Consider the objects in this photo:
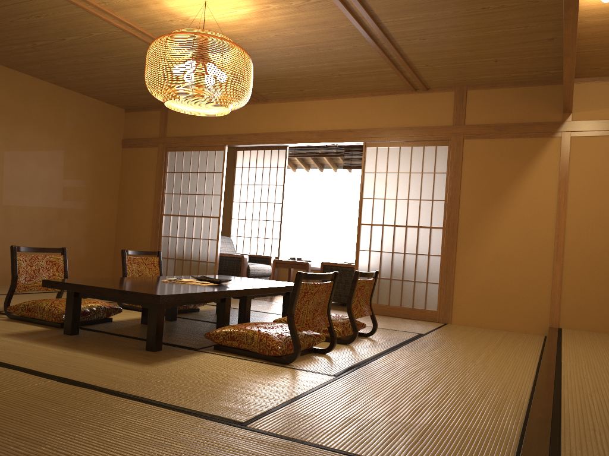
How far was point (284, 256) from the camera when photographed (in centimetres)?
1521

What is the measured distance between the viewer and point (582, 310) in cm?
496

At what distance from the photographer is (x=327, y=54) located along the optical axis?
194 inches

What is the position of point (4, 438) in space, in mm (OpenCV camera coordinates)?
(-970, 648, 1705)

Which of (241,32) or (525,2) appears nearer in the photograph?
(525,2)

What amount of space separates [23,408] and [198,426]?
0.68m

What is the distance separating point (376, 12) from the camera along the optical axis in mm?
3977

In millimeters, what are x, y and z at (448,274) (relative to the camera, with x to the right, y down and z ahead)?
(1503, 378, 5517)

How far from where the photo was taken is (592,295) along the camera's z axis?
4934mm

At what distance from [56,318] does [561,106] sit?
4827 millimetres

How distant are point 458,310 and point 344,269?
4.98ft

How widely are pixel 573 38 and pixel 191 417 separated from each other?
3262 mm

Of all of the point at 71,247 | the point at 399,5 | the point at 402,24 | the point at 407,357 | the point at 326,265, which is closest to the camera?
the point at 407,357

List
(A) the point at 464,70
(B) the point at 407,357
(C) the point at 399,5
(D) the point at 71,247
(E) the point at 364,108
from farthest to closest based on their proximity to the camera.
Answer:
(D) the point at 71,247 > (E) the point at 364,108 > (A) the point at 464,70 > (C) the point at 399,5 > (B) the point at 407,357

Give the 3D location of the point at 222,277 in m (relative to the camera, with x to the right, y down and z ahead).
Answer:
(-0.75, 0.36, 4.86)

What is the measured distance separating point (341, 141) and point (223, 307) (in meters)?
3.02

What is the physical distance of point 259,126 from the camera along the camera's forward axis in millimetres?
6632

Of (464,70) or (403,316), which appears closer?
(464,70)

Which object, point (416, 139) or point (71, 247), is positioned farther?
point (71, 247)

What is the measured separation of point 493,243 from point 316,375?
3.18m

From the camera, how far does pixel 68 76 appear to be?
20.4 ft

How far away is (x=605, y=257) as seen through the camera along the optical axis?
4904mm

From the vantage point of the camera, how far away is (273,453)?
1.75 metres
